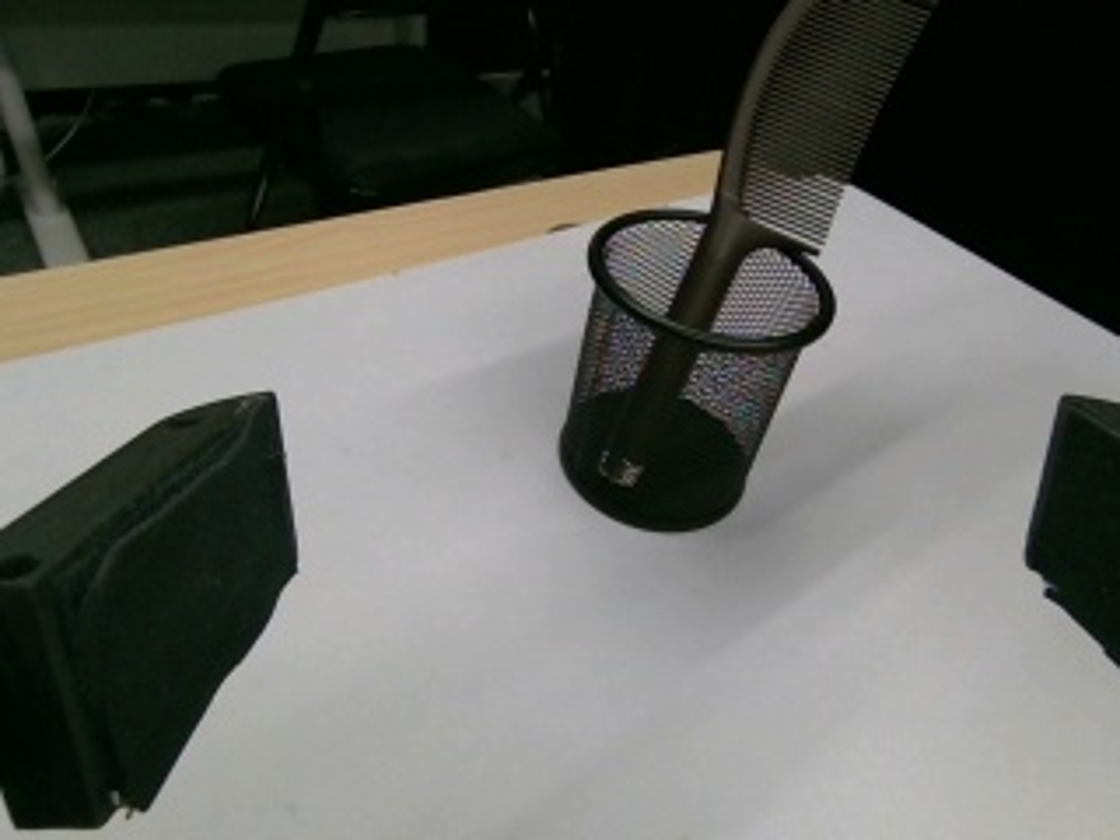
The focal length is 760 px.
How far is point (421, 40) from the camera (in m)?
1.598
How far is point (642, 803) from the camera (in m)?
0.227
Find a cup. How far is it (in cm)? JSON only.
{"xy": [694, 376], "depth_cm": 25.3}
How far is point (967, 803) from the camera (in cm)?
24.6
